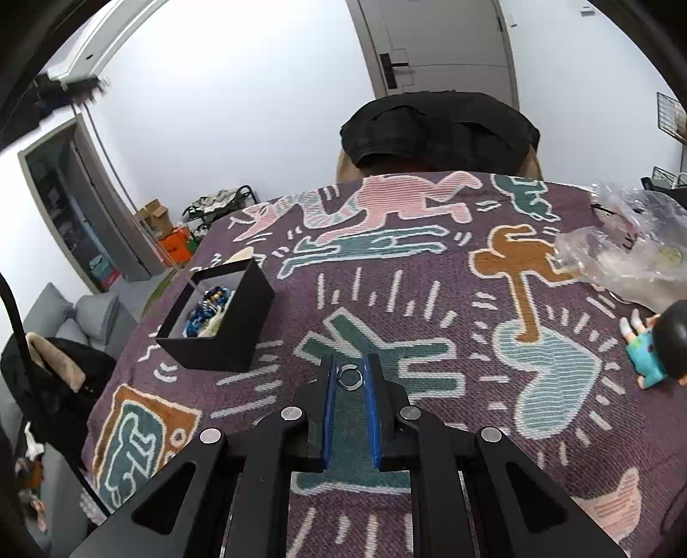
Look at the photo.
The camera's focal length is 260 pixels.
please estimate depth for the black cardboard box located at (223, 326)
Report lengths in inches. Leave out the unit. 8.8
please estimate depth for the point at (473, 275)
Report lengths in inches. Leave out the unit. 10.4
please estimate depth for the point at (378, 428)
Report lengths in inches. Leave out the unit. 2.8
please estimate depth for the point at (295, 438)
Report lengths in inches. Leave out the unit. 2.7
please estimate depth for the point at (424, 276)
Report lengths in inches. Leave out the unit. 11.1
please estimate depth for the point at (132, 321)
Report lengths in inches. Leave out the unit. 47.2
